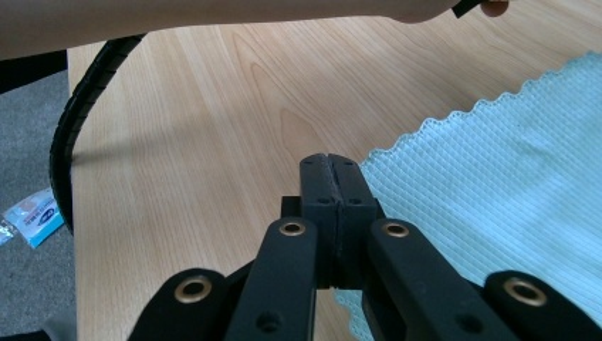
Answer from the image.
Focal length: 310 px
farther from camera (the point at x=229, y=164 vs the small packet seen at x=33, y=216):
The small packet seen at x=33, y=216.
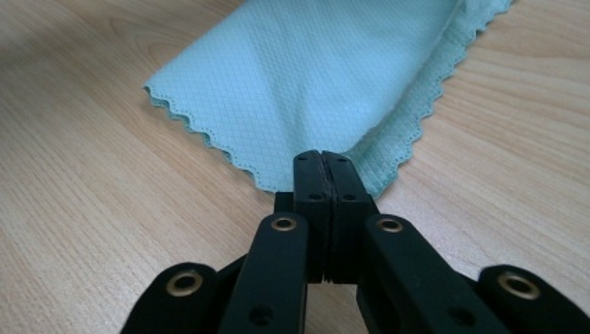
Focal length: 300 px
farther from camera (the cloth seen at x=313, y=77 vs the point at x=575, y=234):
The cloth seen at x=313, y=77.
